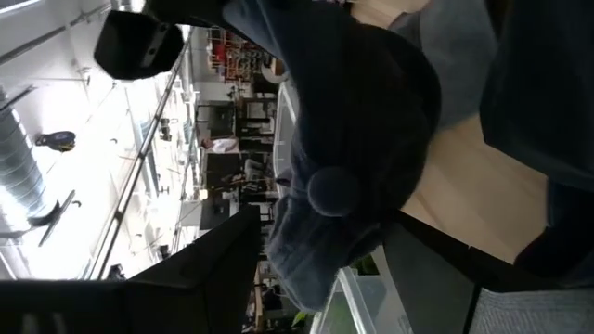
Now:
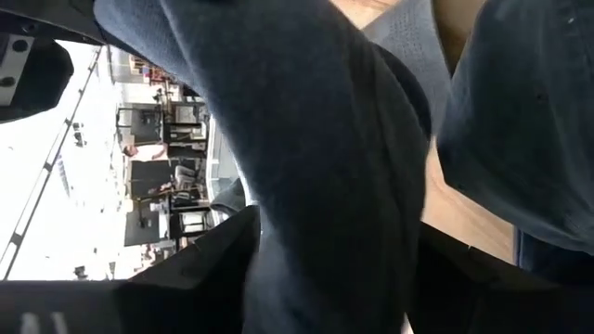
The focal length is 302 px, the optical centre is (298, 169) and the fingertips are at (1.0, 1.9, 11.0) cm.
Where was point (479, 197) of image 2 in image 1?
[512, 151]
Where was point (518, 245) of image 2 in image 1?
[550, 196]
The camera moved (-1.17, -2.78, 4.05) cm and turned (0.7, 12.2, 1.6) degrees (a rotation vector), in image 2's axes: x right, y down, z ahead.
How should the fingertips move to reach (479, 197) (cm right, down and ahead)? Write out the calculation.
Match in image 1: (512, 151)
Lens distortion: small
Corrected for the turn = (512, 151) rotated by (-0.7, -12.2, -1.6) degrees = (426, 152)
Parallax in x = 426 - 479 = -53 px
Pixels from centre = 426 - 298 = 128 px
Depth = (focal length * move right - pixels from centre * move ahead) / parallax = (302 * (-1.17) - 128 * 4.05) / (-53) = (-353.34 - 518.4) / (-53) = -871.74 / (-53) = 16.4 cm
Right of the camera = (x - centre x) * depth / focal length = (479 - 298) * 16.4 / 302 = 9.8 cm
Down from the camera = (y - centre y) * depth / focal length = (197 - 169) * 16.4 / 302 = 1.5 cm
From the fingertips = (right, down, depth) - fingertips = (9.8, 1.5, 16.4) - (1.0, 1.9, 11.0) = (8.8, -0.4, 5.4) cm
Would closing now pinch that exact spot? no
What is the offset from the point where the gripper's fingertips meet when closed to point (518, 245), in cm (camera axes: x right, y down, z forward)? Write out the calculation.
Match in image 1: (550, 196)
Lens distortion: small
Corrected for the turn = (550, 196) rotated by (-0.7, -12.2, -1.6) degrees = (457, 191)
Parallax in x = 457 - 518 = -61 px
Pixels from centre = 457 - 298 = 159 px
Depth = (focal length * move right - pixels from centre * move ahead) / parallax = (302 * (-1.17) - 159 * 4.05) / (-61) = (-353.34 - 643.95) / (-61) = -997.29 / (-61) = 16.3 cm
Right of the camera ~ 12.0 cm
Down from the camera ~ 4.2 cm
From the fingertips = (right, down, depth) - fingertips = (12.0, 4.2, 16.3) - (1.0, 1.9, 11.0) = (11.0, 2.3, 5.3) cm
Would closing now pinch that exact spot? no
